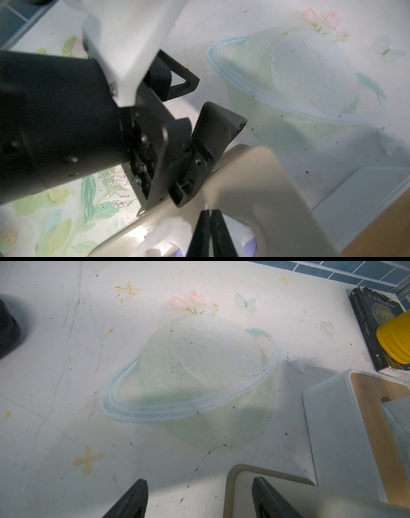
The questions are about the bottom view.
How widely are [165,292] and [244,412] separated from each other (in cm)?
21.0

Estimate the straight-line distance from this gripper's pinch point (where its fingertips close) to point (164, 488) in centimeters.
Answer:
7.0

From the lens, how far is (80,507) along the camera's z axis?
0.126 m

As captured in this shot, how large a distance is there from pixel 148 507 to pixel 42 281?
28.3 cm

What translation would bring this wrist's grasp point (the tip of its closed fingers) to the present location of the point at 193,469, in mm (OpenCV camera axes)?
(-8, 22, 62)

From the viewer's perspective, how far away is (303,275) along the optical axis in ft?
1.136

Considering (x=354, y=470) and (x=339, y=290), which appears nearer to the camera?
(x=354, y=470)

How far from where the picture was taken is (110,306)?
0.194 meters

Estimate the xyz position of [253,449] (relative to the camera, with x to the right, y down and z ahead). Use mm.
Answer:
(67, 59, 181)

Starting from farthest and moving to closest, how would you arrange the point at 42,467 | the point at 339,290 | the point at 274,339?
the point at 339,290 → the point at 274,339 → the point at 42,467

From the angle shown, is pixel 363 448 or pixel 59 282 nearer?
pixel 363 448

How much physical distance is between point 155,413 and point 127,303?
0.154 metres

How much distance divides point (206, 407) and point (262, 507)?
117 mm

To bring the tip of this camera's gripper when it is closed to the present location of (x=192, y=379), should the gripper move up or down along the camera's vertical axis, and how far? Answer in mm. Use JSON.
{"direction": "up", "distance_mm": 73}

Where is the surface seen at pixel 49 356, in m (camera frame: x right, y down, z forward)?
(-0.165, -0.044, 0.157)

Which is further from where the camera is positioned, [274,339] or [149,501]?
[274,339]

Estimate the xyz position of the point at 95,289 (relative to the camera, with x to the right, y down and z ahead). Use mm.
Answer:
(-144, -141, 197)

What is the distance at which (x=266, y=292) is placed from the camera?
28.9 centimetres

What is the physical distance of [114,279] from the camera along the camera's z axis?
209mm

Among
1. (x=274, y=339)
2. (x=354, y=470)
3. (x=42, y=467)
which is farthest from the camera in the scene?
(x=274, y=339)

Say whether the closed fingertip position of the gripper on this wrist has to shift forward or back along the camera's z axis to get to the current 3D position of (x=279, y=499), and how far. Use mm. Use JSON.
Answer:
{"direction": "back", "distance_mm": 24}

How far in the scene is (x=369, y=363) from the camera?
0.300m

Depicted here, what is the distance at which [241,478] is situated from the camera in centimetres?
16.6

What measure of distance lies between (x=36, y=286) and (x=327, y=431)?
40.0 centimetres

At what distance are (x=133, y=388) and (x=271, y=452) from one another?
0.187m

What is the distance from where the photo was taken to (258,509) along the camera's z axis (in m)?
0.085

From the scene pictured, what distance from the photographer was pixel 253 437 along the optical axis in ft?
0.611
